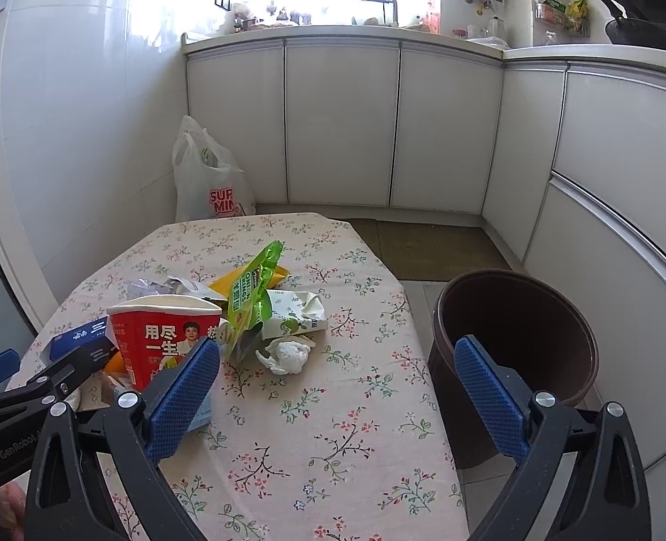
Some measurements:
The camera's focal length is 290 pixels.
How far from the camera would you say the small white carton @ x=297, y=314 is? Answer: about 349 millimetres
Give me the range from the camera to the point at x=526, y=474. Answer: about 40 millimetres
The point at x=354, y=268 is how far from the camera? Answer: about 470 millimetres
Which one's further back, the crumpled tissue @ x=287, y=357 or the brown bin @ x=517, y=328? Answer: the brown bin
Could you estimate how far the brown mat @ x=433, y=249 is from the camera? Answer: about 1013 millimetres
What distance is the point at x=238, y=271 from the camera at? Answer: about 417 millimetres
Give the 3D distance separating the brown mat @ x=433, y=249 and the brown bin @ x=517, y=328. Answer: about 616 millimetres
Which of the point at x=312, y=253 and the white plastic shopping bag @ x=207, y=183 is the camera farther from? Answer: the white plastic shopping bag @ x=207, y=183
